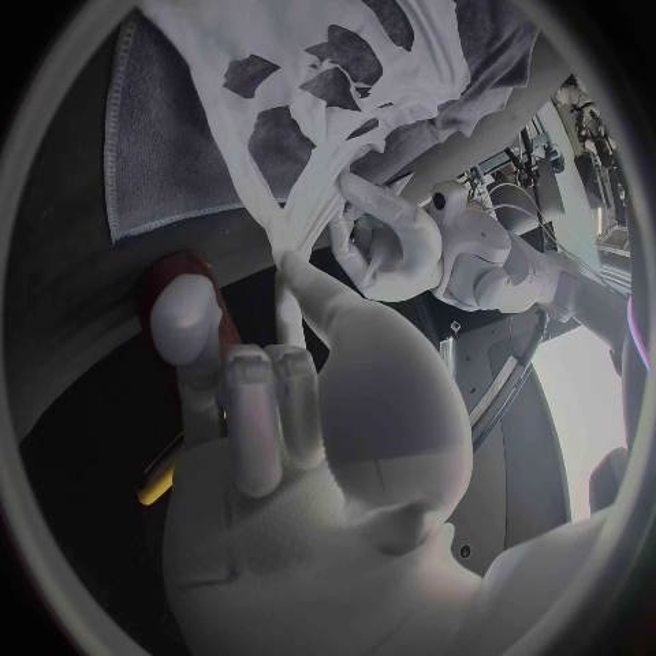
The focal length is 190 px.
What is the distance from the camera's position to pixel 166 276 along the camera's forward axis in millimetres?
117

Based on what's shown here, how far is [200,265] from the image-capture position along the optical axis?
0.484 feet

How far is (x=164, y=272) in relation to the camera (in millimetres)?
117

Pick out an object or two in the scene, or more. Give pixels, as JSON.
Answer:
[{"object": "mat", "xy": [151, 166]}, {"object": "mask", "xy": [321, 84]}]
